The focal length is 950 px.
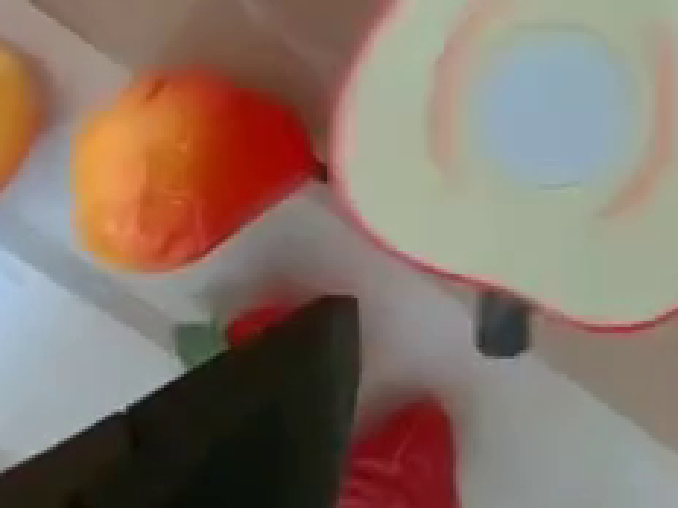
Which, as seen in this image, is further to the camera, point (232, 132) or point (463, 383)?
point (463, 383)

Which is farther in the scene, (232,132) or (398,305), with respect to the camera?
(398,305)

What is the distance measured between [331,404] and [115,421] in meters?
0.026

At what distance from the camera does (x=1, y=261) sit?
0.183 m

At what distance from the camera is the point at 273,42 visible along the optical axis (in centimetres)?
15.1

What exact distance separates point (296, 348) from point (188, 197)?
0.172ft

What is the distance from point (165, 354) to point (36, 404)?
0.030 meters

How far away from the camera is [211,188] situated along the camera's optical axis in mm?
139

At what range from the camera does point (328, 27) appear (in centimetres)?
14.8

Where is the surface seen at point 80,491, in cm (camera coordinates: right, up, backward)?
(-1.6, -1.5, -6.7)

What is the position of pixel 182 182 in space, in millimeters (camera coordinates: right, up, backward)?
(-21, 10, -138)

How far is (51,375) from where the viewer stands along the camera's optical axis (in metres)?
0.195

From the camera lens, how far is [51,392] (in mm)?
197

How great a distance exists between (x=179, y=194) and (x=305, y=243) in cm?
3.6

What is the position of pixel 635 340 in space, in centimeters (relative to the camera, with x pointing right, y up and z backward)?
(5.4, -1.6, -16.8)

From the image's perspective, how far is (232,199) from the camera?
14.2 cm

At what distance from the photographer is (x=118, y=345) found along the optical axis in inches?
7.42

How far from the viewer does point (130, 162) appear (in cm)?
13.7

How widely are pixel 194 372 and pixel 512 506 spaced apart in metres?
0.123
